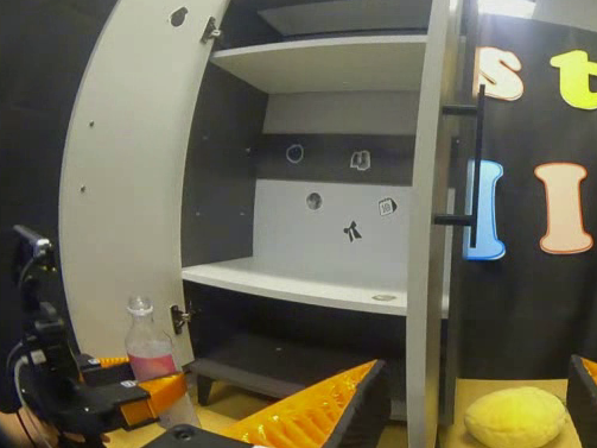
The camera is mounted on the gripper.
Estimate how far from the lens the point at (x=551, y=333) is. Around 84.8 cm.
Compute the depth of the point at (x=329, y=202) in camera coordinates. Somewhere near 95.2 cm.
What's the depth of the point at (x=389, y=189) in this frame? 89.3 cm.
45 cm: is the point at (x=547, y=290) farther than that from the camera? Yes.
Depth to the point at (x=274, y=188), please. The camera is 100.9 cm from the point at (x=274, y=188).
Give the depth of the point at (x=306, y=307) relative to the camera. I'd estimate 92.1 cm.
